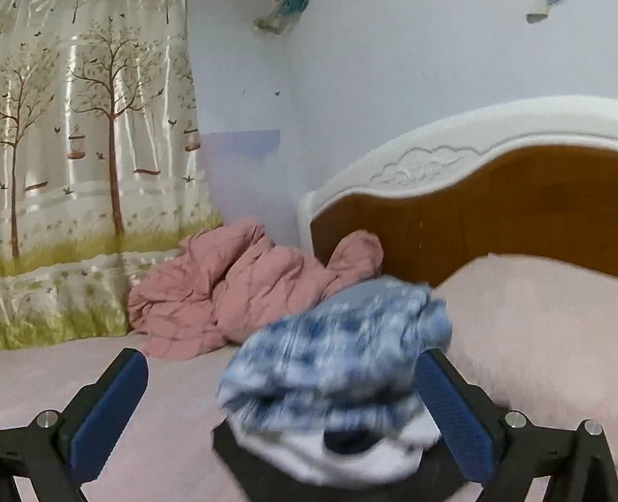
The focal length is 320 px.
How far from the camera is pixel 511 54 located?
23.03 inches

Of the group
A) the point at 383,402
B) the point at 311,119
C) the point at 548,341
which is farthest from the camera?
the point at 311,119

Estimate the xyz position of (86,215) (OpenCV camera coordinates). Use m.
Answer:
(-0.856, -0.143, 1.018)

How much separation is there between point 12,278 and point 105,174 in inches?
24.28

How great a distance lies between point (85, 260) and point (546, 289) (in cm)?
137.6

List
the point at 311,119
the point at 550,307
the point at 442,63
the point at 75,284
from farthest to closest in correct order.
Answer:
the point at 311,119
the point at 75,284
the point at 442,63
the point at 550,307

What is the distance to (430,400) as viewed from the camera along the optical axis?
0.321 ft

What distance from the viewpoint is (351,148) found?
1221 mm

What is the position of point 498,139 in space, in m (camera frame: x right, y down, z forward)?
(0.477, -0.274, 0.661)

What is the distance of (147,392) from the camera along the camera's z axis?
0.609m

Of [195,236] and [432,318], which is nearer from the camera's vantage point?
[432,318]

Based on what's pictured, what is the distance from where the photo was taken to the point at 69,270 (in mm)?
1006

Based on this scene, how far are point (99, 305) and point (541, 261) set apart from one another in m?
1.394

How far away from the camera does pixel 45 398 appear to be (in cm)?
52.9

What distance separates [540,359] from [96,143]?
148.9 centimetres

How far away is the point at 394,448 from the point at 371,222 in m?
0.922

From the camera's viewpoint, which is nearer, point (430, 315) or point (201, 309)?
point (430, 315)

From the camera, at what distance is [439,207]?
84.7 cm

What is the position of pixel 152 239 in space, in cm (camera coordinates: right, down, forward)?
(-64.2, -5.0, 121.4)

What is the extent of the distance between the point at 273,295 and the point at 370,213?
476 millimetres

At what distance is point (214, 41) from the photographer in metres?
1.402

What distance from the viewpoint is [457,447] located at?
7.5cm

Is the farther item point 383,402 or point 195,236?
point 195,236
